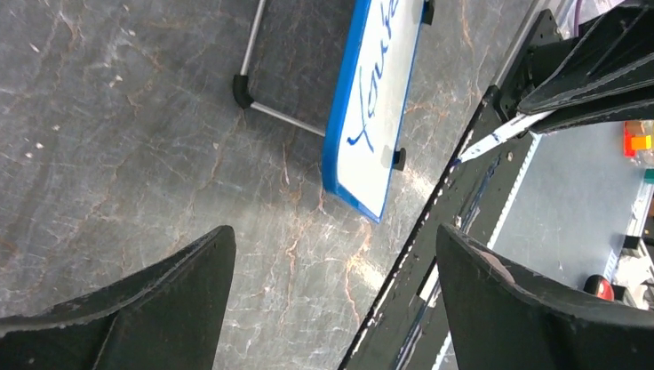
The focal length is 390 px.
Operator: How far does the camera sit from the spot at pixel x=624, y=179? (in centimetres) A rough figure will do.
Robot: 74
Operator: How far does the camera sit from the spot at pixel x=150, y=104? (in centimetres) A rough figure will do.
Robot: 26
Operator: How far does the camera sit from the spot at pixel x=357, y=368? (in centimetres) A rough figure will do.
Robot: 37
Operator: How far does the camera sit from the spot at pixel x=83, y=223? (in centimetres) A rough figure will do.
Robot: 24
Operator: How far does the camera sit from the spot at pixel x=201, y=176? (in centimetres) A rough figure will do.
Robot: 28
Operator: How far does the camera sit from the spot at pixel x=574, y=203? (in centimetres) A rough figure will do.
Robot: 62
